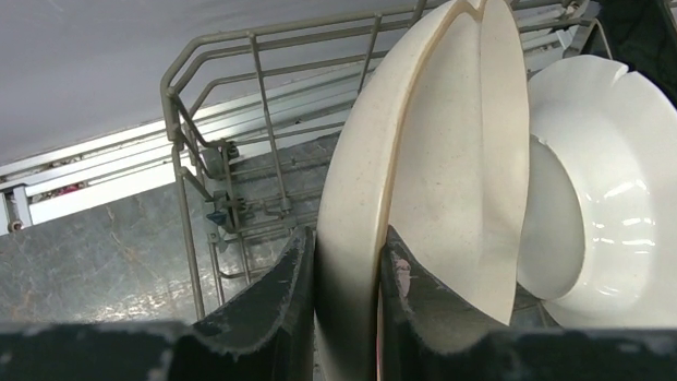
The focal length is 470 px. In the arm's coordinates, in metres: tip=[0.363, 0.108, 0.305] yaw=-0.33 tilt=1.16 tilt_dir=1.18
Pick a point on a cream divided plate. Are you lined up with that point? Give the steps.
Cream divided plate: at (430, 167)
Where the gripper would land if lowered straight down: (347, 237)
Offset right in the picture ≈ 0.045 m
Offset up in the picture ≈ 0.040 m
Picture right, in the arm's axes = (cos(yaw), sin(yaw)) = (cos(-0.33), sin(-0.33)) = (0.946, -0.324)
Picture up, in the arm's axes = (-sin(yaw), cos(yaw)) = (0.324, 0.946)
Move = offset right × picture right + offset up × picture up = 0.045 × (0.946, -0.324) + 0.040 × (0.324, 0.946) = (0.056, 0.023) m
Target = tip + move = (0.363, 0.108) + (0.056, 0.023) = (0.419, 0.131) m
Length of the move = √(0.056² + 0.023²) = 0.061 m
Lined up (within 0.02 m)? 0.061 ≥ 0.02, so no
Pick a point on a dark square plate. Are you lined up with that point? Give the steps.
Dark square plate: at (659, 23)
Where the gripper would land if lowered straight down: (347, 237)
Offset right in the picture ≈ 0.177 m
Offset up in the picture ≈ 0.125 m
Picture right, in the arm's axes = (cos(yaw), sin(yaw)) = (cos(-0.33), sin(-0.33)) = (0.946, -0.324)
Picture up, in the arm's axes = (-sin(yaw), cos(yaw)) = (0.324, 0.946)
Move = offset right × picture right + offset up × picture up = 0.177 × (0.946, -0.324) + 0.125 × (0.324, 0.946) = (0.208, 0.061) m
Target = tip + move = (0.363, 0.108) + (0.208, 0.061) = (0.571, 0.169) m
Length of the move = √(0.208² + 0.061²) = 0.217 m
Lined up (within 0.02 m)? 0.217 ≥ 0.02, so no
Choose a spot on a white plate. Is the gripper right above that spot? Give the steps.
White plate: at (626, 188)
Where the gripper would land if lowered straight down: (347, 237)
Offset right in the picture ≈ 0.169 m
Offset up in the picture ≈ 0.042 m
Picture right, in the arm's axes = (cos(yaw), sin(yaw)) = (cos(-0.33), sin(-0.33)) = (0.946, -0.324)
Picture up, in the arm's axes = (-sin(yaw), cos(yaw)) = (0.324, 0.946)
Move = offset right × picture right + offset up × picture up = 0.169 × (0.946, -0.324) + 0.042 × (0.324, 0.946) = (0.173, -0.015) m
Target = tip + move = (0.363, 0.108) + (0.173, -0.015) = (0.536, 0.093) m
Length of the move = √(0.173² + (-0.015)²) = 0.174 m
Lined up (within 0.02 m)? 0.174 ≥ 0.02, so no
